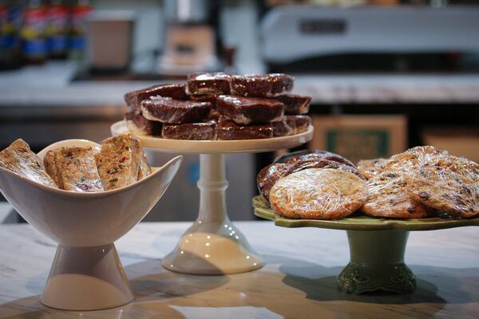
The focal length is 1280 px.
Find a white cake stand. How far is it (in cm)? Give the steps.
Location: (213, 217)
Opposite edges: (210, 273), (218, 140)
Apparent size = √((218 - 210)² + (273 - 140)²) = 133 px
Physical size ≈ 17.0 cm
Distance = focal length × physical size / apparent size = 1280 × 17.0 / 133 = 163.6 cm
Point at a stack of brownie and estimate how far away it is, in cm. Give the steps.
Location: (220, 108)
Opposite edges: (126, 114), (308, 106)
Apparent size = √((308 - 126)² + (114 - 106)²) = 182 px
Physical size ≈ 22.9 cm
Distance = focal length × physical size / apparent size = 1280 × 22.9 / 182 = 161.1 cm
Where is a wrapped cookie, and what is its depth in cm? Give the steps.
Location: (318, 194)
Opposite edges: (270, 197), (366, 192)
Apparent size = √((366 - 270)² + (197 - 192)²) = 96 px
Physical size ≈ 11.0 cm
Distance = focal length × physical size / apparent size = 1280 × 11.0 / 96 = 146.7 cm
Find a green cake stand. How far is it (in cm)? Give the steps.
Location: (362, 242)
Opposite edges: (255, 214), (477, 225)
Apparent size = √((477 - 255)² + (225 - 214)²) = 222 px
Physical size ≈ 26.3 cm
Distance = focal length × physical size / apparent size = 1280 × 26.3 / 222 = 151.6 cm
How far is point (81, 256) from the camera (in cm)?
147.0
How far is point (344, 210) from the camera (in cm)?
142.9
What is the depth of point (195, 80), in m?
1.63
